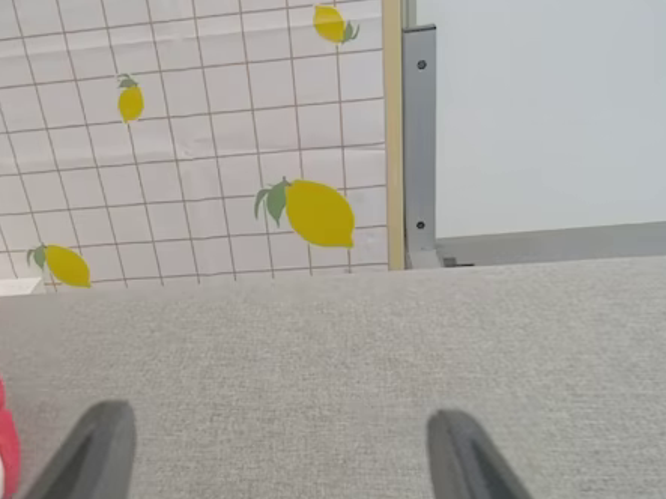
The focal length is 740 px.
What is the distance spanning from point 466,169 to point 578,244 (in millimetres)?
204

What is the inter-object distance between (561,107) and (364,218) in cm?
32.6

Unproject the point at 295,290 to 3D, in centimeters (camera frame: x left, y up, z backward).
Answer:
(2.0, -2.3, -40.2)

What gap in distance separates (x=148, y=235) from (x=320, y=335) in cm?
62.5

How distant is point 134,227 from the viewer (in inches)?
36.39

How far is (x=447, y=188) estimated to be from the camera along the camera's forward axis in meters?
1.09

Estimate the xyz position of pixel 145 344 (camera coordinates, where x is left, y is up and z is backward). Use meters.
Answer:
(0.090, -0.045, -0.348)

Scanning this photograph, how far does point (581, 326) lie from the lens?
345 millimetres

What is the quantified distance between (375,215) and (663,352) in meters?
0.60

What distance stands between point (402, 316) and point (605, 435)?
11.8 cm

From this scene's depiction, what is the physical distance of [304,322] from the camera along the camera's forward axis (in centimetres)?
36.1

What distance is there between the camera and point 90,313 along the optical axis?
15.39 inches

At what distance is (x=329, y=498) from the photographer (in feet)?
0.80

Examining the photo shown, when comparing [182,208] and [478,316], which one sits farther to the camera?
[182,208]

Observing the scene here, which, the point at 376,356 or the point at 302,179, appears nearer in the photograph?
the point at 376,356

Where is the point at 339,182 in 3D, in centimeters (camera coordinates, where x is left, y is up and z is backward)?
(-0.7, 7.6, -89.9)

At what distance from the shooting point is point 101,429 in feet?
0.31

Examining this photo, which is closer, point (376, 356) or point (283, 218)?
point (376, 356)

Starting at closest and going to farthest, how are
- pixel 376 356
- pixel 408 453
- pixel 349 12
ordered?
1. pixel 408 453
2. pixel 376 356
3. pixel 349 12

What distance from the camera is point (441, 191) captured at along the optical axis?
1.10 metres

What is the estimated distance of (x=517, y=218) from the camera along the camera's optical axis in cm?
111.4

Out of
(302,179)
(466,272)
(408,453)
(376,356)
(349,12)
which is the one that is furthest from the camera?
(302,179)

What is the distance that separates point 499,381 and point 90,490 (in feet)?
0.79
